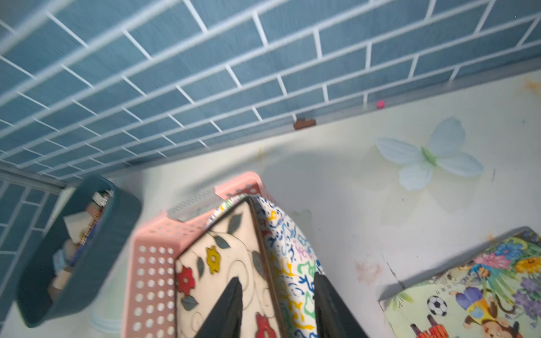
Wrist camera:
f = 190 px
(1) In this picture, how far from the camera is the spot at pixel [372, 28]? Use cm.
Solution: 23.0 centimeters.
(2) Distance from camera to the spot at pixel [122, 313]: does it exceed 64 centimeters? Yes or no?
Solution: No.
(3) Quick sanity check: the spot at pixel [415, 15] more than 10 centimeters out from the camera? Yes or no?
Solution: Yes.
